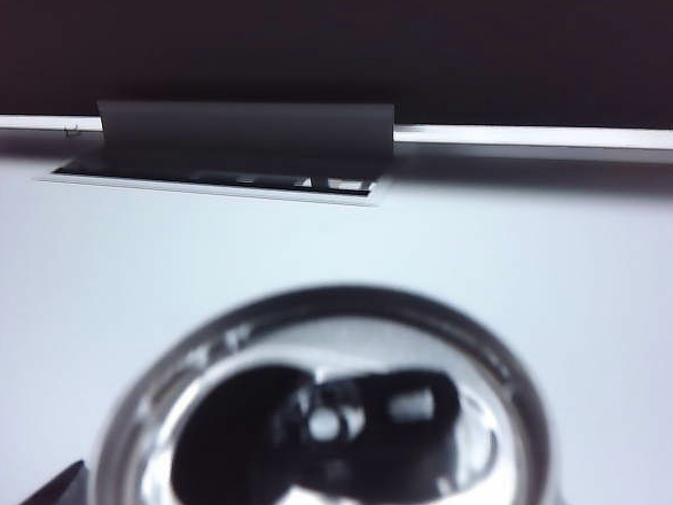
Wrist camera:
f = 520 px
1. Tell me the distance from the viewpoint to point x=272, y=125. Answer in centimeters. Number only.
55.3
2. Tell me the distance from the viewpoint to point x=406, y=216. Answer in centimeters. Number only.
41.9
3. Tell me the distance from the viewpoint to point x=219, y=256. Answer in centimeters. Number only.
38.9
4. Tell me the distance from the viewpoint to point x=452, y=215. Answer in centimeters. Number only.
41.4
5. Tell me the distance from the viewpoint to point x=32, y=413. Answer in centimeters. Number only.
26.8
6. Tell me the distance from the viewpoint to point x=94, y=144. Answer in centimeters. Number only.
66.6
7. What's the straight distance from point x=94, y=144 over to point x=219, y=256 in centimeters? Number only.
37.8
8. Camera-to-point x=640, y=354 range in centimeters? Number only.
26.2
